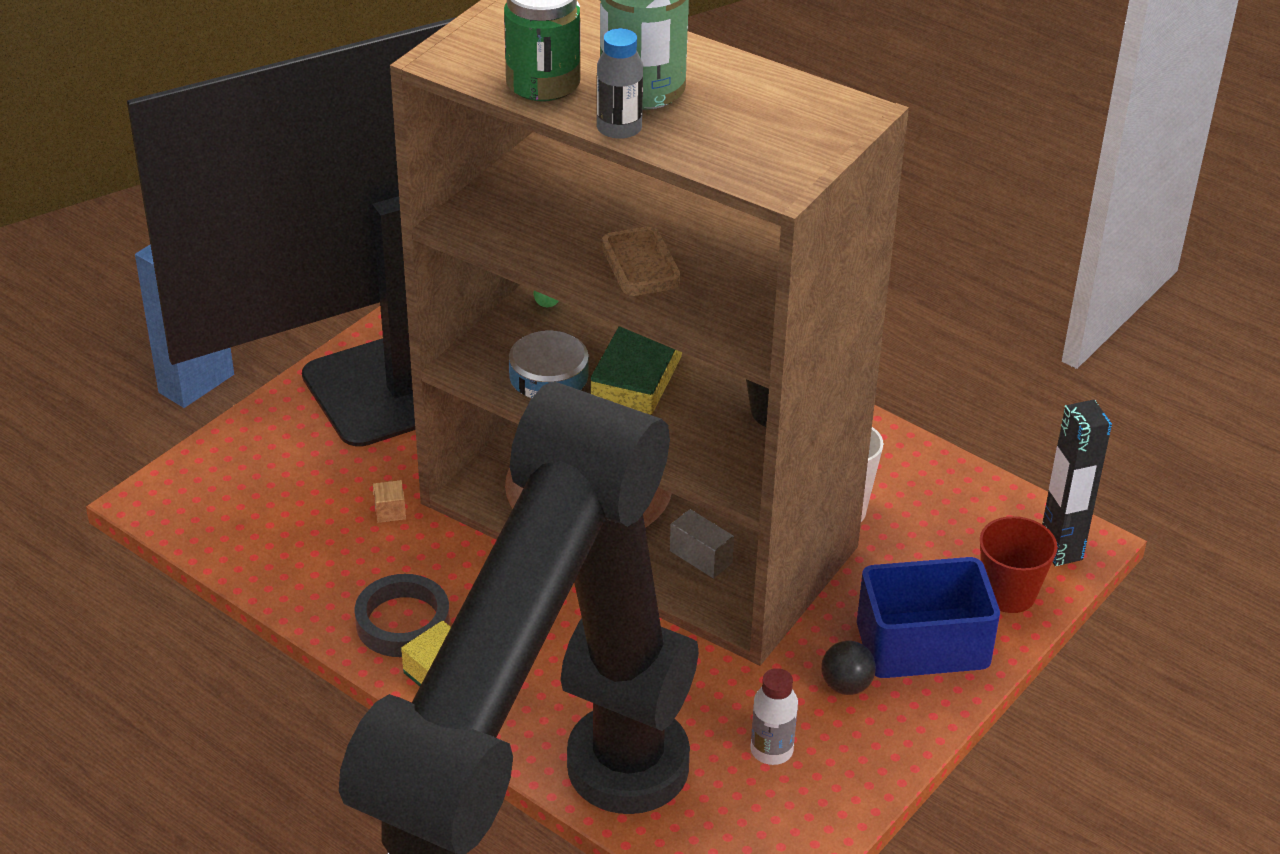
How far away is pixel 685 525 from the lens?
2.375 metres

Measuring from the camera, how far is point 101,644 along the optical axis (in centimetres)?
347.2

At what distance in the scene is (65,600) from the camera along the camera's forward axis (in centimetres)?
354.4

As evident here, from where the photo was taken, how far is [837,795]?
216.7cm

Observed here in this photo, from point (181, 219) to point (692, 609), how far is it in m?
0.693

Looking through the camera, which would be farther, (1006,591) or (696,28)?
(696,28)

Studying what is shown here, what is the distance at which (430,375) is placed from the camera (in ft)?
7.655

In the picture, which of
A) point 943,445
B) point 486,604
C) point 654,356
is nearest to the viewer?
point 486,604

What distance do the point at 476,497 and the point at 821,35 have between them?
2700 mm

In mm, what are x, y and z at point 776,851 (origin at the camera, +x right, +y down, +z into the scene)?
(133, 415, 2114)

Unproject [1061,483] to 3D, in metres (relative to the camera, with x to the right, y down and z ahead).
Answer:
(0.459, 0.062, 2.357)

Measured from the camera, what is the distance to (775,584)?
7.349ft

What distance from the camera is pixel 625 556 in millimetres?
1879

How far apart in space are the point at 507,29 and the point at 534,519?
1.707ft

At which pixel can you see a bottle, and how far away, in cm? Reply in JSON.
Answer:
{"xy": [774, 718], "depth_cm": 214.9}

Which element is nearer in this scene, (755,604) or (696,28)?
(755,604)

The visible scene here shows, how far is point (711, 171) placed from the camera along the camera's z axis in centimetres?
196.7

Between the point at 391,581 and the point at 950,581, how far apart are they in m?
0.605
